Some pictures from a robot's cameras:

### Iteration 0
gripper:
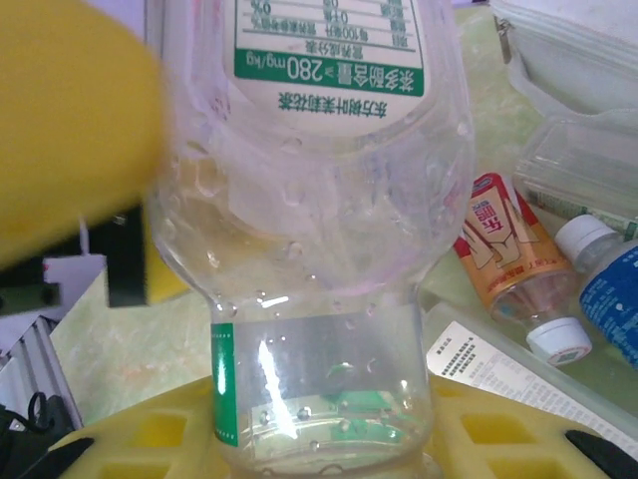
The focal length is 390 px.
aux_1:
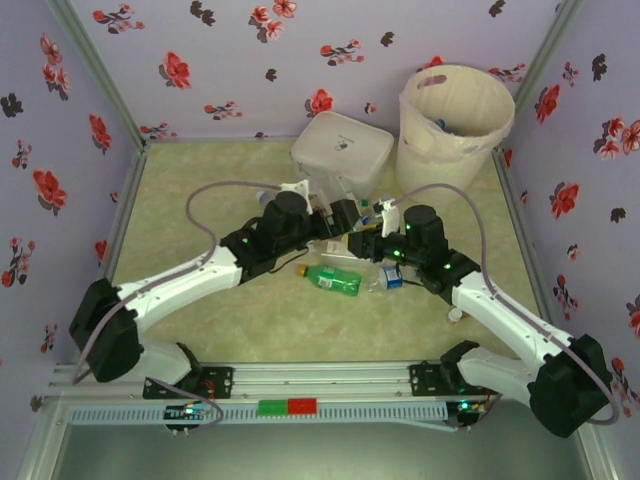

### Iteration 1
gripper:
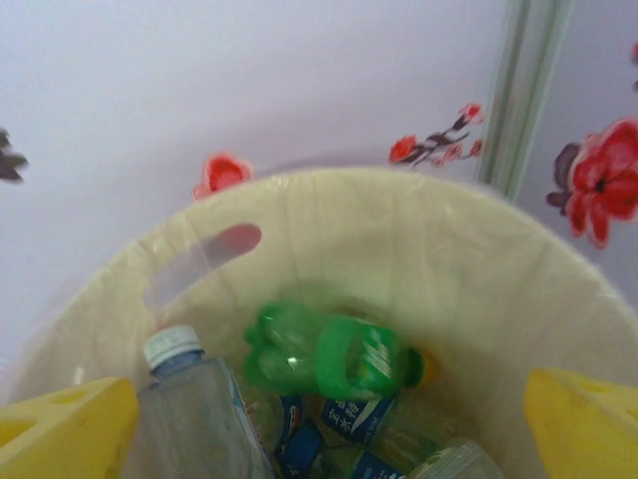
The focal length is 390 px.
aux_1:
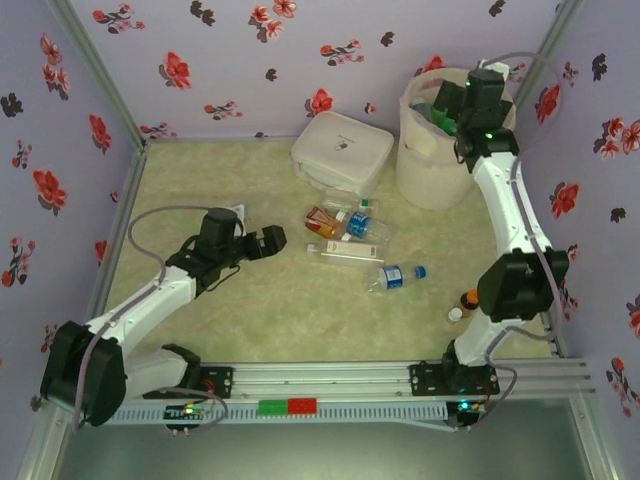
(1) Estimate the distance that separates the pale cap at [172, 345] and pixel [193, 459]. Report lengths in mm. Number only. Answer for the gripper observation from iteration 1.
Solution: 67
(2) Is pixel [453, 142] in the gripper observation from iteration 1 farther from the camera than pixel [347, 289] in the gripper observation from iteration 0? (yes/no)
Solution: yes
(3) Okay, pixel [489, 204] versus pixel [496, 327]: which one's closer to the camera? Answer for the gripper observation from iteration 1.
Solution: pixel [489, 204]
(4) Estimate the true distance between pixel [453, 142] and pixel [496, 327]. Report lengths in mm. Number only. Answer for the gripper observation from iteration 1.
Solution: 215
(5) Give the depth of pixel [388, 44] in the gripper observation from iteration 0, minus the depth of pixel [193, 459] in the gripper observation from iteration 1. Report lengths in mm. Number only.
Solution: -132
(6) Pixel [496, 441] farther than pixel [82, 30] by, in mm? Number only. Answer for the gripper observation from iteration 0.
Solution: 36
